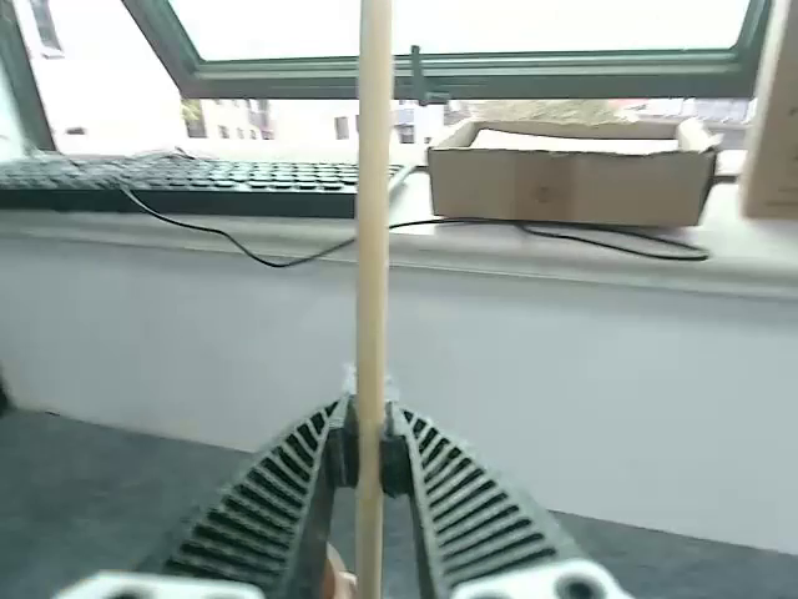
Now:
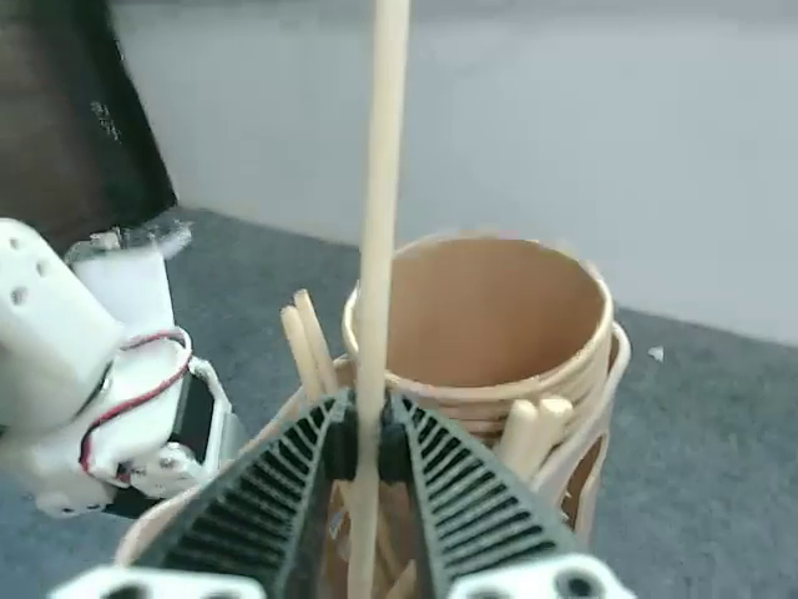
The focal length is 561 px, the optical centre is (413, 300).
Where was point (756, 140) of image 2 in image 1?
[479, 359]
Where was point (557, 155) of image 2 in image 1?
[353, 370]
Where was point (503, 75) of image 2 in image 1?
[302, 318]
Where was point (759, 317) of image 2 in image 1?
[516, 474]
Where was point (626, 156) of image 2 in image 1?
[400, 370]
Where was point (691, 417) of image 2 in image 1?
hidden
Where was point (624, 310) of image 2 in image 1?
hidden
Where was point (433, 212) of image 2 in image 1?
[263, 415]
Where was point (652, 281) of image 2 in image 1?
hidden
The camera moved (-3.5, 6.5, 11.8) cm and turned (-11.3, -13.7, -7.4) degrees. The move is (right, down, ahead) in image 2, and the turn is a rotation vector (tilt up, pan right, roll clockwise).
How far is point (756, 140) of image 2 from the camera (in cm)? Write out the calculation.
Match in image 1: (479, 359)
Lens distortion: small
With the camera's turn undone = (479, 359) rotated by (11.3, 13.7, 7.4) degrees = (620, 266)
Shift in x = 620 − 756 = -136 px
Pixels from centre = 620 − 413 = 207 px
Depth = (focal length × move right − pixels from centre × move ahead) ÷ shift = (561 × (-3.5) − 207 × 11.8) ÷ (-136) = (-1963.5 − 2442.6) ÷ (-136) = -4406.1 ÷ (-136) = 32.4 cm
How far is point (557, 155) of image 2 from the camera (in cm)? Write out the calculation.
Match in image 1: (353, 370)
Lens distortion: small
With the camera's turn undone = (353, 370) rotated by (11.3, 13.7, 7.4) degrees = (487, 259)
Shift in y = 259 − 155 = 104 px
Pixels from centre = 259 − 300 = -41 px
Depth = (focal length × move down − pixels from centre × move ahead) ÷ shift = (561 × 6.5 − (-41) × 11.8) ÷ 104 = (3646.5 − (-483.8)) ÷ 104 = 4130.3 ÷ 104 = 39.7 cm
